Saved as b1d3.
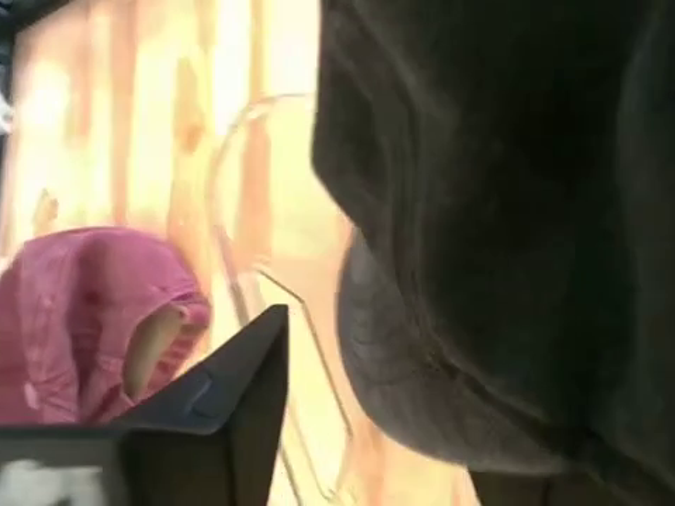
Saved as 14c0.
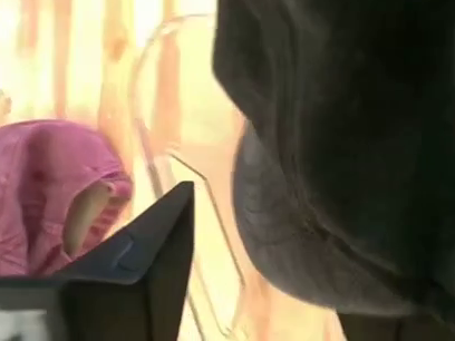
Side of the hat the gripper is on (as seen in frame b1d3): right
